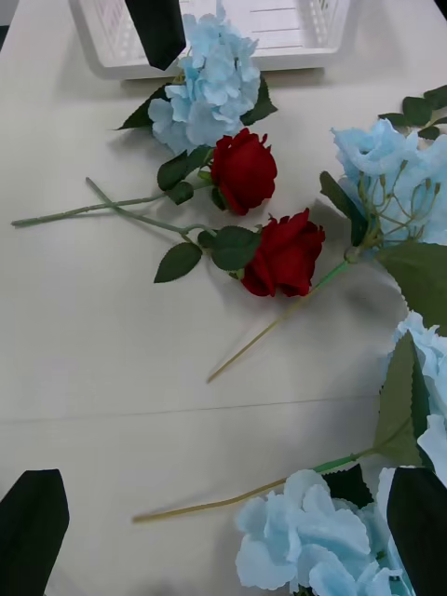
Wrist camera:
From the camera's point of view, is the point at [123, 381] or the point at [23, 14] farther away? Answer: The point at [23, 14].
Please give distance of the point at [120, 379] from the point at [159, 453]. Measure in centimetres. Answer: ~7.6 cm.
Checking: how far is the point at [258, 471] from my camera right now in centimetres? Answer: ~29.5 cm.
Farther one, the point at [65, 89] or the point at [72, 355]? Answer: The point at [65, 89].
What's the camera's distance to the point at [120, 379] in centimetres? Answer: ~33.8 cm.
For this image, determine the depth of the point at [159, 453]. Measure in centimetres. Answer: ~30.7 cm.
